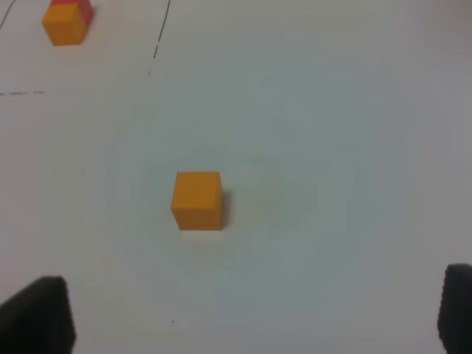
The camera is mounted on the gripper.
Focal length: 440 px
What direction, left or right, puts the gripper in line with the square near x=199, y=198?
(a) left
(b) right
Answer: (a) left
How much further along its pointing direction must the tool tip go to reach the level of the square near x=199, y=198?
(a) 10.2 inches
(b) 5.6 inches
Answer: (a) 10.2 inches
